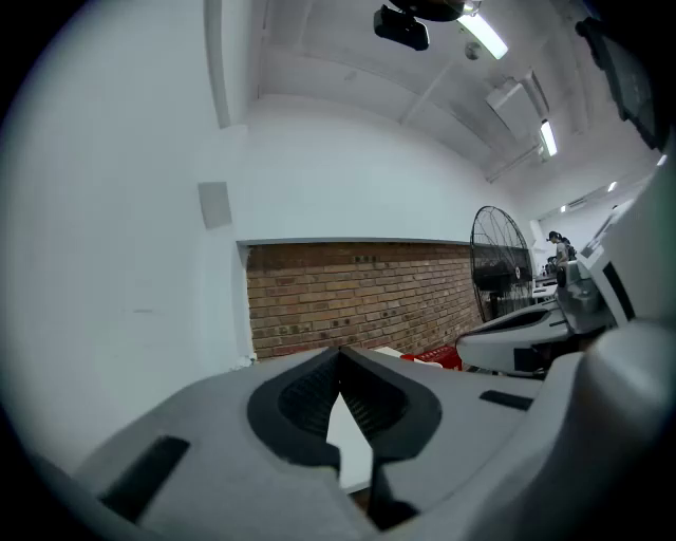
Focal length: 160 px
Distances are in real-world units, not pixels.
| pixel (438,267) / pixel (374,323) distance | 854 mm |
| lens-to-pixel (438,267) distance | 1352 mm |
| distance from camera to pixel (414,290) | 1211 mm |
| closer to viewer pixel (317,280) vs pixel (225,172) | pixel (225,172) |
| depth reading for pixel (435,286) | 1290 mm |
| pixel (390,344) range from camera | 1048 mm |
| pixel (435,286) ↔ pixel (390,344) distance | 676 mm |
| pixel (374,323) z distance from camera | 1050 mm |
